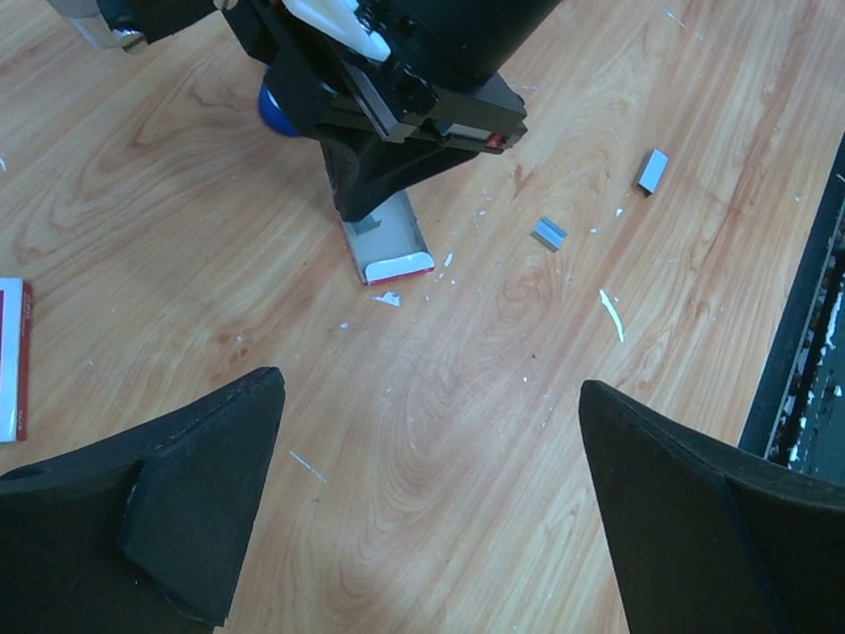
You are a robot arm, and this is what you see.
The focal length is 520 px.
The approach-axis offset between the TCP and the small box at (16, 293) is 2.4 inches.
To be in line with the small box at (16, 293), the fingertips should slide 6.9 inches to the left.
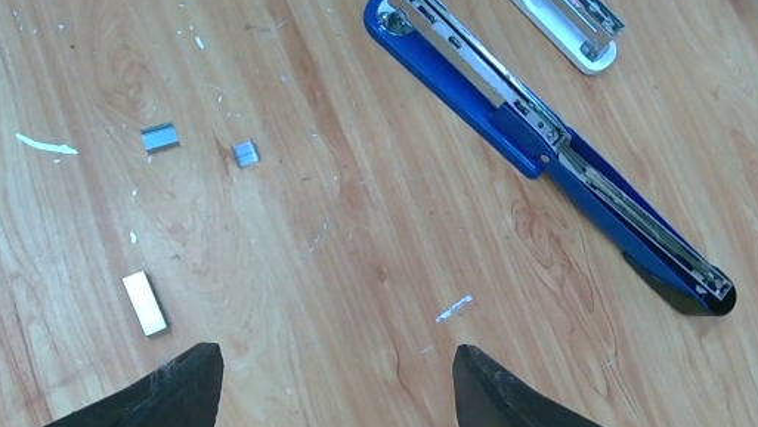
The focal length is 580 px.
The approach-axis offset between the TCP and the white scuff at (28, 141) is 7.3 inches.
To be in line with the white scuff at (28, 141), the fingertips should slide 7.0 inches to the left.
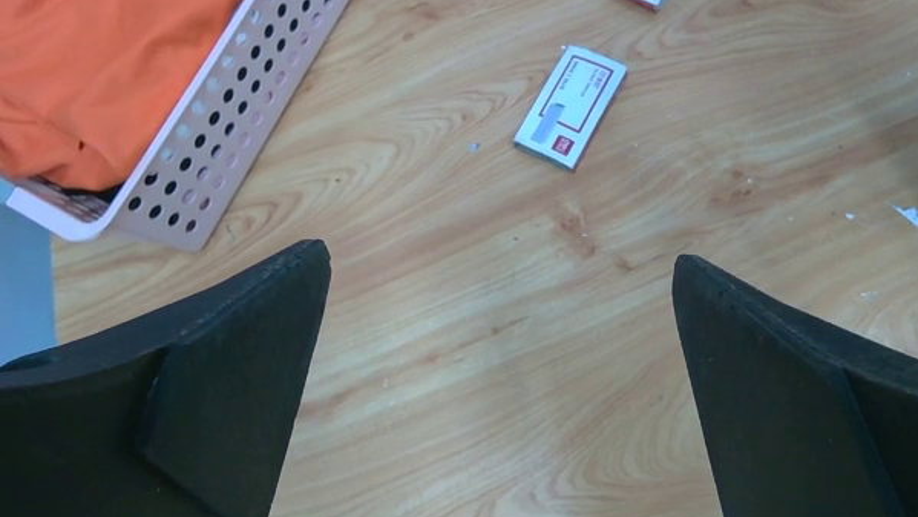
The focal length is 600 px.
The approach-axis offset between the TCP and the pink plastic basket at (178, 192) is 4.9 inches.
To be in line with the pink plastic basket at (178, 192), the fingertips should slide 7.1 inches to the left.
